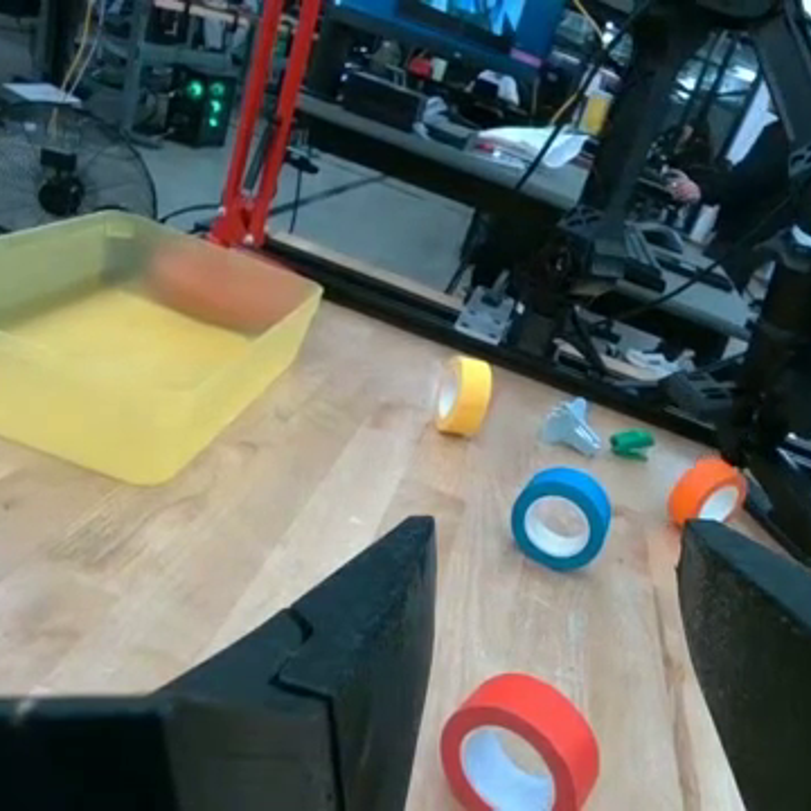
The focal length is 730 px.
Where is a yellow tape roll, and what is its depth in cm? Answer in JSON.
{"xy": [462, 404], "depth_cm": 58.0}
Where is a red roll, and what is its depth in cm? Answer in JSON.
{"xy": [517, 706], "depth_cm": 28.4}
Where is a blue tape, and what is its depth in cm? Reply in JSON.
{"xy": [557, 550], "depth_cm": 47.4}
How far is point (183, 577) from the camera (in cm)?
36.0
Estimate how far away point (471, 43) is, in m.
1.241
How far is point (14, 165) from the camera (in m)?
2.333
